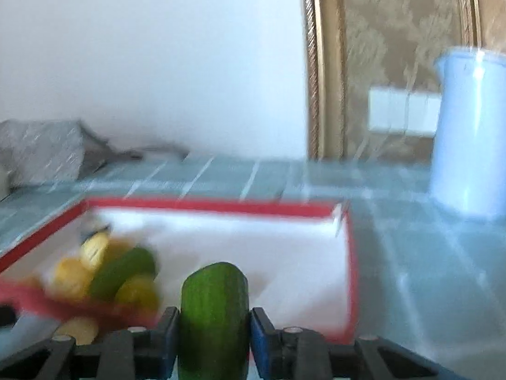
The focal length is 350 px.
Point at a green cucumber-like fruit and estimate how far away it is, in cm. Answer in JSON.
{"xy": [138, 261], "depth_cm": 27.9}
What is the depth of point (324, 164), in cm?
61.8
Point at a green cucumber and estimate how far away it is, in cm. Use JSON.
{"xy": [215, 303], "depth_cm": 12.8}
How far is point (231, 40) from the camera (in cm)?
71.8
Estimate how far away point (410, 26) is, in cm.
53.8
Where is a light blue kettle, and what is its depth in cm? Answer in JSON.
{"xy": [477, 171], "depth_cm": 36.2}
